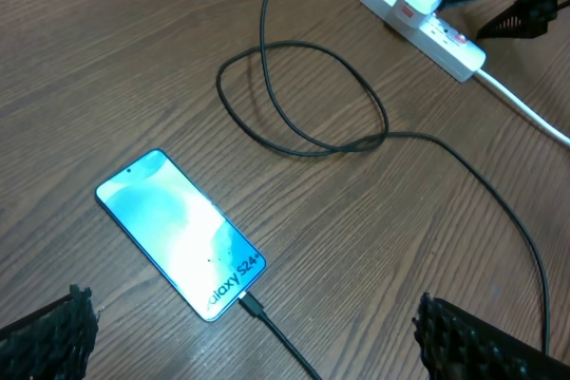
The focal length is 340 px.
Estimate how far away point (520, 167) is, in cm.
45.1
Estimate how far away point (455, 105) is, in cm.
47.3
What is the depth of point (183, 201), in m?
0.32
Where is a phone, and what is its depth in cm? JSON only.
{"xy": [210, 263], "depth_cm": 30.2}
